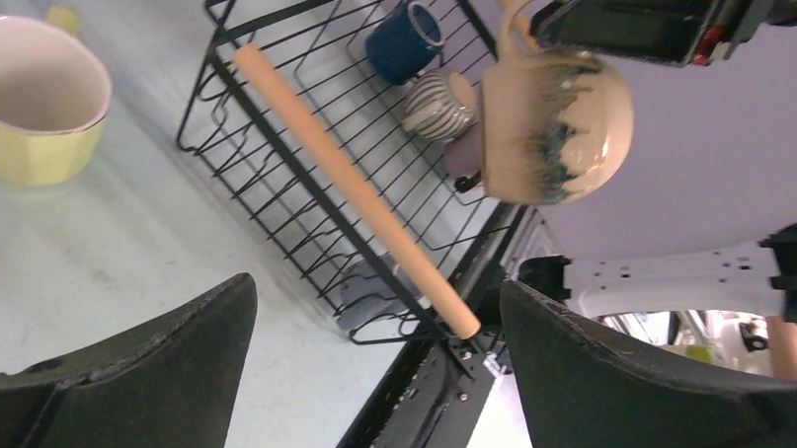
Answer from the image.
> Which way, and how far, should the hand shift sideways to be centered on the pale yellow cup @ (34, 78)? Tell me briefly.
Best guess: 9.3 in to the left.
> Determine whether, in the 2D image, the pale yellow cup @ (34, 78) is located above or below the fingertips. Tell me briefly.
In the 2D image, the pale yellow cup @ (34, 78) is above the fingertips.
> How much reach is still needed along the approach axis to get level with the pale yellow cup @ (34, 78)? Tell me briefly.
7.4 in forward.
